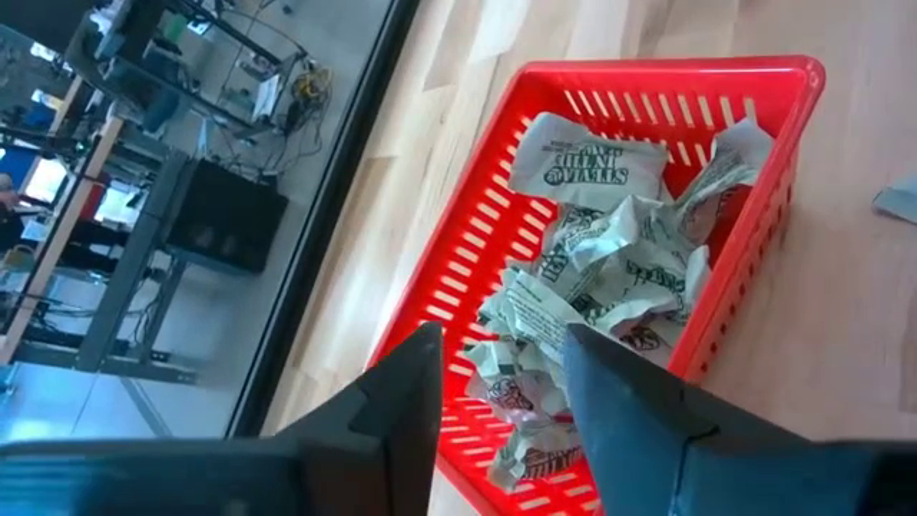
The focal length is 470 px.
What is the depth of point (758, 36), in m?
0.19
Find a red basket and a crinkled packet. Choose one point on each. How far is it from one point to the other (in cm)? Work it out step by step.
Red basket: at (654, 101), depth ≈ 16.0 cm
Crinkled packet: at (581, 169), depth ≈ 18.6 cm
Gap in the image plane ≈ 2.7 cm
Depth gap = 18.6 - 16.0 = 2.6 cm
Straight-line distance = sqrt(gap in the image plane^2 + depth gap^2) = sqrt(2.7^2 + 2.6^2) = 3.7 cm
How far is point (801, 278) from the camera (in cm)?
15.1
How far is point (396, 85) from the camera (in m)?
0.39
